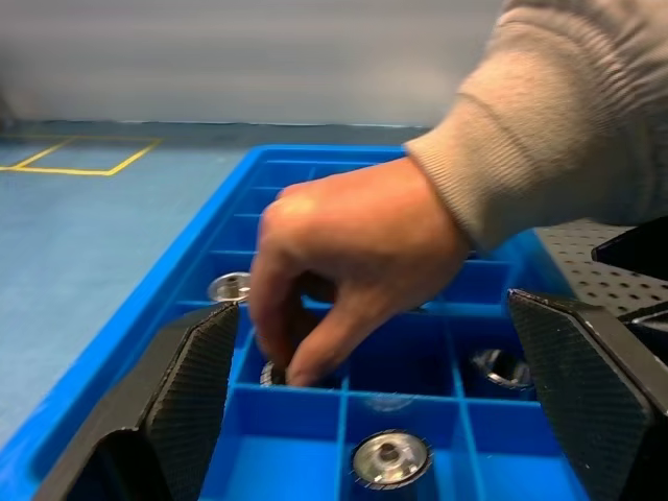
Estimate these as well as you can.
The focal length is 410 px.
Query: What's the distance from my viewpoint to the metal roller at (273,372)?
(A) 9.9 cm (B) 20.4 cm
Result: (B)
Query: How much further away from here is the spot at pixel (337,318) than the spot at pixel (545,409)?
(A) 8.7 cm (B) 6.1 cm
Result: (A)
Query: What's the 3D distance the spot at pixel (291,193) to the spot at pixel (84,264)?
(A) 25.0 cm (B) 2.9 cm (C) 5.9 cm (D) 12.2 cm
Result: (A)
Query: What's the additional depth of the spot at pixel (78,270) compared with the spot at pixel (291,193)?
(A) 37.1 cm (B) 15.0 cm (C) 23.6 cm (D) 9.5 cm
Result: (B)
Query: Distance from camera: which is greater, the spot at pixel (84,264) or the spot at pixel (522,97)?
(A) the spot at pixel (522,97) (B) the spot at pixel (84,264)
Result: (B)
